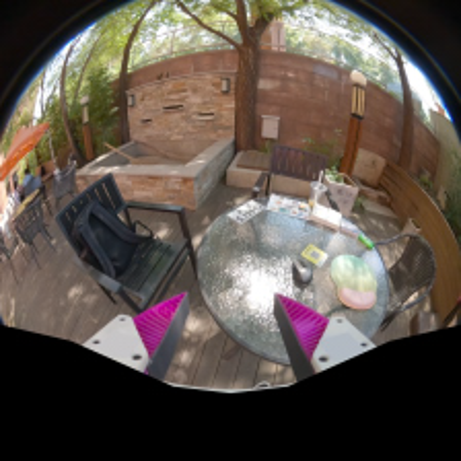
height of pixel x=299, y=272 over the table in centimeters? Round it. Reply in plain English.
Its height is 3 centimeters.
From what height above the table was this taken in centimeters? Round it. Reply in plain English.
The camera is at 47 centimeters.
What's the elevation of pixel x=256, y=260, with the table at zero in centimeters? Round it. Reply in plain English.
It's 0 centimeters up.
